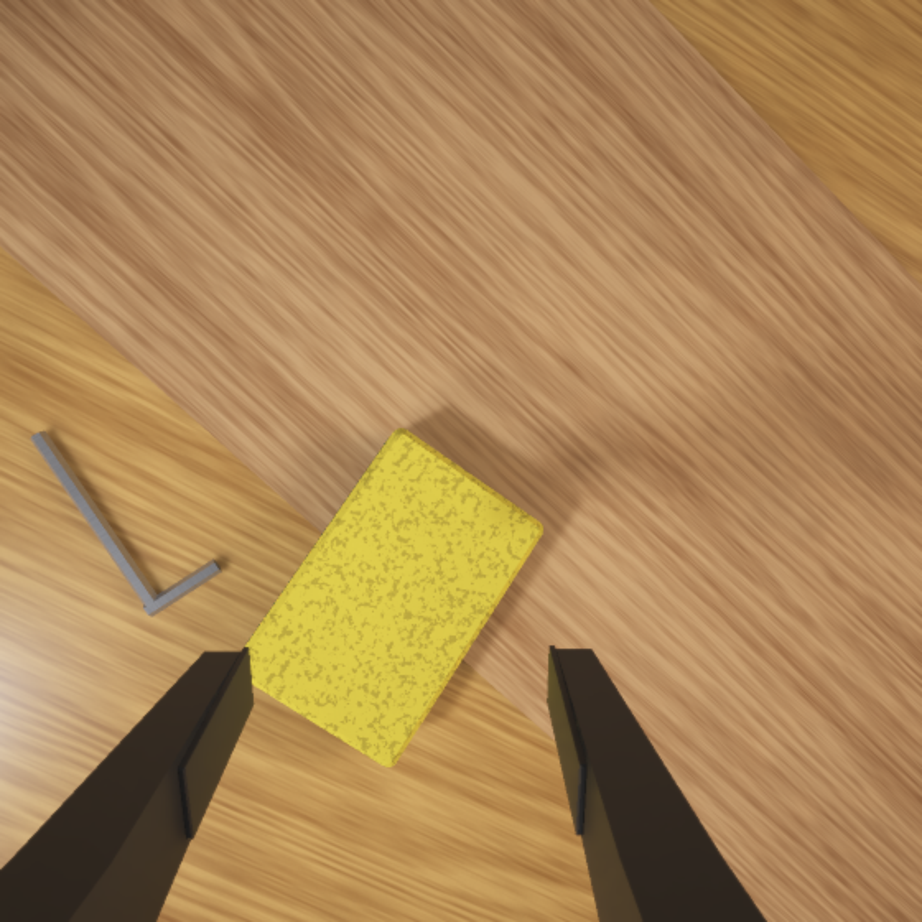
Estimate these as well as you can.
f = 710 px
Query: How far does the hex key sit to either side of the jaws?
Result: 10.0 centimeters to the left
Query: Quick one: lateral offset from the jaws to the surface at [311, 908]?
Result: 3.8 centimeters to the left
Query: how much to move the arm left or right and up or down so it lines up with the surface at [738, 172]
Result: 12.3 centimeters to the right and 11.0 centimeters up
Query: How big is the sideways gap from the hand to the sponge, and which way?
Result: 0.9 centimeters to the left
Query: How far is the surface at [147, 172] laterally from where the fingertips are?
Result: 9.2 centimeters to the left
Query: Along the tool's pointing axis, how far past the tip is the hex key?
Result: 9.7 centimeters
